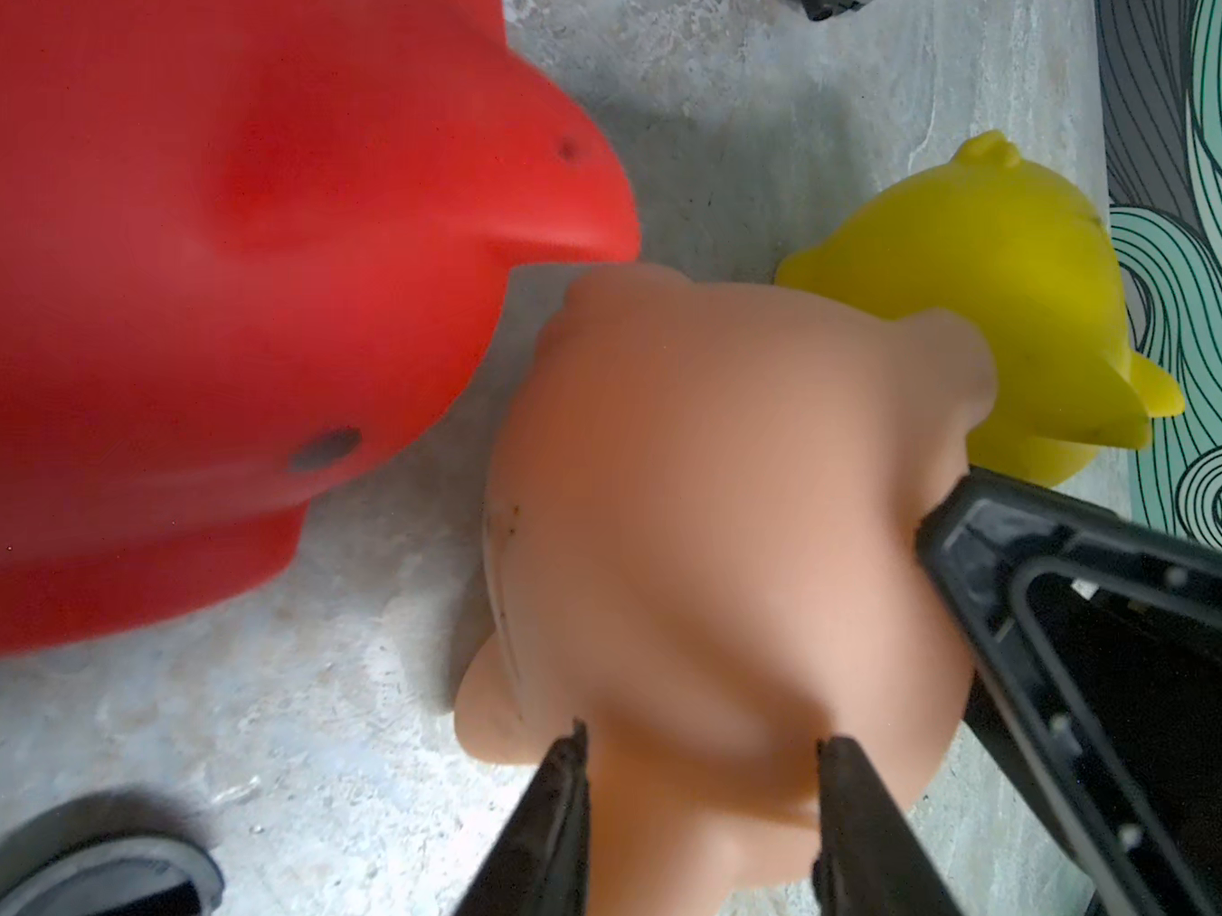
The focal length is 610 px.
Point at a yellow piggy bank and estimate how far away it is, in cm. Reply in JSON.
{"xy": [981, 239], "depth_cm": 18.7}
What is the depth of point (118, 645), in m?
0.11
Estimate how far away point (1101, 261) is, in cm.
18.4
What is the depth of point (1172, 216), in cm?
58.4
